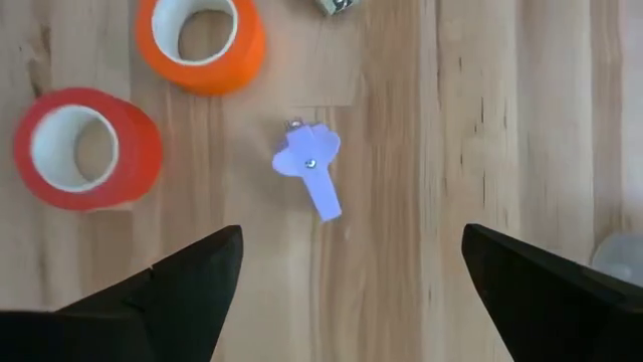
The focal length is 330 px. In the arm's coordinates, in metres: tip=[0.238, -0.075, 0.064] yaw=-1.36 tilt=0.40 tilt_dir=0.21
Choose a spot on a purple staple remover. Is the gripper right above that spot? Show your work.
Purple staple remover: pixel (312, 175)
Where the gripper would land: (346, 220)
Offset right in the image ~ -0.018 m
Offset up in the image ~ 0.023 m
Image right, in the arm's axes = (cos(yaw), sin(yaw)) = (cos(-1.36), sin(-1.36)) = (0.209, -0.978)
Image up, in the arm's axes = (-sin(yaw), cos(yaw)) = (0.978, 0.209)
Move = offset right * image right + offset up * image up = -0.018 * (0.209, -0.978) + 0.023 * (0.978, 0.209) = (0.019, 0.022) m
Target = tip + move = (0.238, -0.075) + (0.019, 0.022) = (0.257, -0.053) m
Distance to move = sqrt(0.019**2 + 0.022**2) = 0.029 m
Lined up (within 0.02 m)? 0.029 >= 0.02, so no
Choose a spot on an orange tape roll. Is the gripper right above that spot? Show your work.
Orange tape roll: pixel (202, 41)
Where the gripper would land: (346, 220)
Offset right in the image ~ -0.082 m
Offset up in the image ~ 0.103 m
Image right, in the arm's axes = (cos(yaw), sin(yaw)) = (cos(-1.36), sin(-1.36)) = (0.209, -0.978)
Image up, in the arm's axes = (-sin(yaw), cos(yaw)) = (0.978, 0.209)
Move = offset right * image right + offset up * image up = -0.082 * (0.209, -0.978) + 0.103 * (0.978, 0.209) = (0.084, 0.102) m
Target = tip + move = (0.238, -0.075) + (0.084, 0.102) = (0.322, 0.027) m
Distance to move = sqrt(0.084**2 + 0.102**2) = 0.132 m
Lined up (within 0.02 m)? 0.132 >= 0.02, so no
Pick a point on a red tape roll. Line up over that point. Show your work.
Red tape roll: pixel (85, 146)
Where the gripper would land: (346, 220)
Offset right in the image ~ -0.150 m
Offset up in the image ~ 0.042 m
Image right, in the arm's axes = (cos(yaw), sin(yaw)) = (cos(-1.36), sin(-1.36)) = (0.209, -0.978)
Image up, in the arm's axes = (-sin(yaw), cos(yaw)) = (0.978, 0.209)
Move = offset right * image right + offset up * image up = -0.150 * (0.209, -0.978) + 0.042 * (0.978, 0.209) = (0.010, 0.155) m
Target = tip + move = (0.238, -0.075) + (0.010, 0.155) = (0.248, 0.080) m
Distance to move = sqrt(0.010**2 + 0.155**2) = 0.155 m
Lined up already (within 0.02 m)? 0.155 >= 0.02, so no
